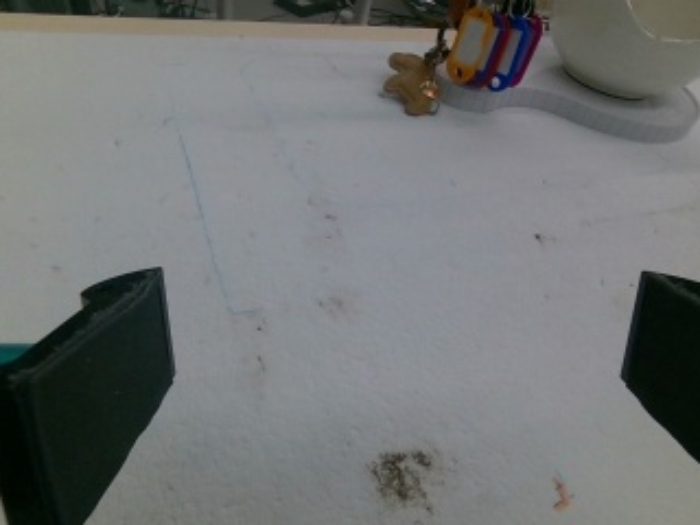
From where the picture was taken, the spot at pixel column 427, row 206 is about 26.2cm away.
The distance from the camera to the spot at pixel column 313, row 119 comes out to 30.4cm.
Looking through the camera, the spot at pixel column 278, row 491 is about 14.9cm away.
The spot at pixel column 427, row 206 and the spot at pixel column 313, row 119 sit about 9.9cm from each other.
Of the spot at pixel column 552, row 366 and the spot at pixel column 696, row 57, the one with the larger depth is the spot at pixel column 696, row 57.
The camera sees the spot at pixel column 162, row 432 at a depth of 15.5cm.
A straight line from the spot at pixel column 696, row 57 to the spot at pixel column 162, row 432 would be 40.7cm long.
